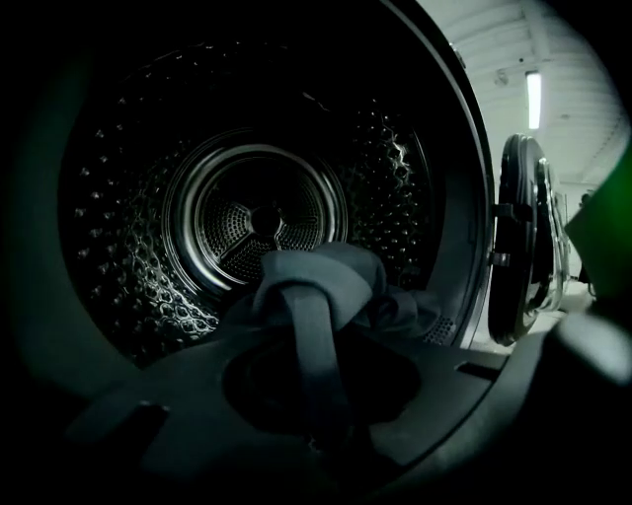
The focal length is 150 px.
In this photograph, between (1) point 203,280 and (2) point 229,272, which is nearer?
(1) point 203,280

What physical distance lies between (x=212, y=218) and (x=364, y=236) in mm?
471

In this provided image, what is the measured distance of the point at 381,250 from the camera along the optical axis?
0.412 m

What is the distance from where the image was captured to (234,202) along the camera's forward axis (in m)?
0.397

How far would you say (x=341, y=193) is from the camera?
510 millimetres

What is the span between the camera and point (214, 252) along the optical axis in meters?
0.384

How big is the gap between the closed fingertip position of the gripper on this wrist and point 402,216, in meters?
0.348

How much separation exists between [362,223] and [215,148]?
504mm

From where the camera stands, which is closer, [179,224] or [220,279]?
[179,224]

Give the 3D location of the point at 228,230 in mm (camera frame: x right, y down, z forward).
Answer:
(-260, -62, 397)

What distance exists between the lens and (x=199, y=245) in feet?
1.168

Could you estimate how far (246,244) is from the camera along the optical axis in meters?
0.428

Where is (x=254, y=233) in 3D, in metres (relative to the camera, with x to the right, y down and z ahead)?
(-0.193, -0.055, 0.435)

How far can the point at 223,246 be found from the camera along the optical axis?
0.395 m

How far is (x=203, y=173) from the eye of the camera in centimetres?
32.5

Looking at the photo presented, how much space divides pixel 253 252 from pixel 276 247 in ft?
0.245

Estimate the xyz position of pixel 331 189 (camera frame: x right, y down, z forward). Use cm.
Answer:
(5.0, -21.9, 50.5)

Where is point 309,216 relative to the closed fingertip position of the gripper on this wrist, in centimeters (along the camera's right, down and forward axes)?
(-3.5, -17.6, 40.4)

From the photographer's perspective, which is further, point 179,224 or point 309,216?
point 309,216

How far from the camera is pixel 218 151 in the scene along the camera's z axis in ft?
1.068

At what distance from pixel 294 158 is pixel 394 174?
0.311m

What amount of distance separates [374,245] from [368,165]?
0.239 metres

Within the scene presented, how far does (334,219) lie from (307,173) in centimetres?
18.8

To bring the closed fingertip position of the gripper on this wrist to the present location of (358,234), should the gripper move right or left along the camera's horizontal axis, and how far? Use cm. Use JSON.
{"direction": "right", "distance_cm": 13.7}
